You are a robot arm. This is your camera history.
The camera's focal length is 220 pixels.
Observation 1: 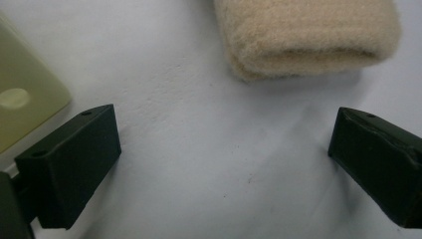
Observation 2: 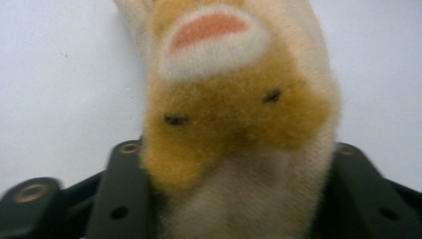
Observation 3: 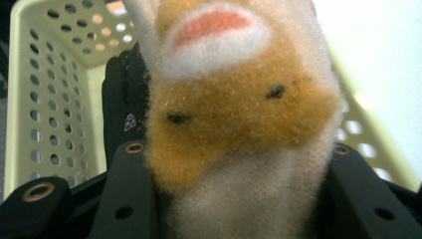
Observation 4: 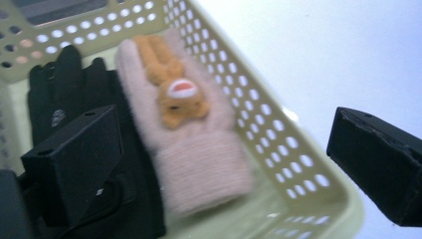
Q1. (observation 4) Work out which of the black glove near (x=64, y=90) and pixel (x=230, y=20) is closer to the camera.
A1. The closer one is the black glove near (x=64, y=90).

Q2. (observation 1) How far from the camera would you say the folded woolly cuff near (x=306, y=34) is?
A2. Maybe 74 mm.

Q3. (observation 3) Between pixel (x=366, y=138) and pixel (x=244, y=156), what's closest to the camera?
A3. Pretty sure it's pixel (x=244, y=156).

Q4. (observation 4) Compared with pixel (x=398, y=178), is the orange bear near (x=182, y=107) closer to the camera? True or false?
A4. False.

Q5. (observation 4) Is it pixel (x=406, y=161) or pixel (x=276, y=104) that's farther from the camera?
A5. Pixel (x=276, y=104).

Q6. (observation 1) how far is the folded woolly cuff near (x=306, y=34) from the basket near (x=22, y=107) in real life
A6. That's roughly 110 mm.

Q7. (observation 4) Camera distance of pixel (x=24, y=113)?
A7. Close to 221 mm.

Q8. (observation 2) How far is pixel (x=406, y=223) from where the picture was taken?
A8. 50 mm, roughly.

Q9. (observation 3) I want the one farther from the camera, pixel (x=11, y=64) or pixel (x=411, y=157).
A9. The farther one is pixel (x=411, y=157).

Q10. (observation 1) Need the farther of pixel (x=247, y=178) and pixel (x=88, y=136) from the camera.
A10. Probably pixel (x=247, y=178).

